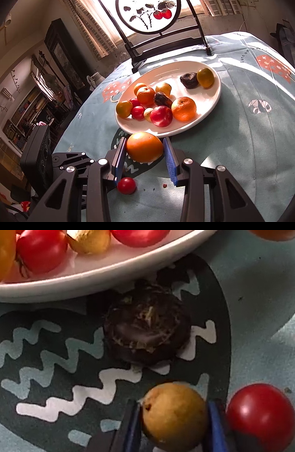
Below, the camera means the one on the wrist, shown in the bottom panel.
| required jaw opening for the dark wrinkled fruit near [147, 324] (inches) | 1.6 |
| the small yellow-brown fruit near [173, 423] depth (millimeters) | 110 |
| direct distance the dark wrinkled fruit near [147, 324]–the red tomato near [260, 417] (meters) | 0.063 |
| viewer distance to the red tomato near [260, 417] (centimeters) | 11.6 |
